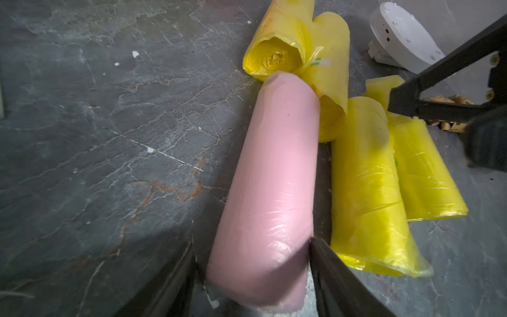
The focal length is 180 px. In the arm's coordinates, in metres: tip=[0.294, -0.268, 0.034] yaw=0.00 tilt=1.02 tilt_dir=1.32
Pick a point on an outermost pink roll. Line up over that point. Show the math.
Outermost pink roll: pixel (257, 264)
Where the gripper would land: (253, 251)
Error right in the image ≈ -0.003 m
Error up in the image ≈ -0.005 m
Image right, in the arm's axes = (cos(yaw), sin(yaw)) = (cos(0.00), sin(0.00)) = (1.000, 0.000)
Image up, in the arm's axes = (-sin(yaw), cos(yaw)) = (0.000, 1.000)
Move = error right · image right + error up · image up = -0.003 · (1.000, 0.000) + (-0.005) · (0.000, 1.000) = (-0.003, -0.005) m
Target = tip + move = (0.294, -0.268) + (-0.003, -0.005) = (0.291, -0.273) m
Distance to move = √((-0.003)² + (-0.005)²) = 0.006 m
Lined up before moving (within 0.02 m)? 0.006 < 0.02, so yes
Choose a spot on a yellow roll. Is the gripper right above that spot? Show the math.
Yellow roll: pixel (372, 240)
Where the gripper would land: (253, 251)
Error right in the image ≈ 0.070 m
Error up in the image ≈ 0.005 m
Image right, in the arm's axes = (cos(yaw), sin(yaw)) = (cos(0.00), sin(0.00)) = (1.000, 0.000)
Image up, in the arm's axes = (-sin(yaw), cos(yaw)) = (0.000, 1.000)
Move = error right · image right + error up · image up = 0.070 · (1.000, 0.000) + 0.005 · (0.000, 1.000) = (0.070, 0.005) m
Target = tip + move = (0.294, -0.268) + (0.070, 0.005) = (0.364, -0.263) m
Distance to move = √(0.070² + 0.005²) = 0.070 m
Lined up (within 0.02 m)? 0.070 ≥ 0.02, so no
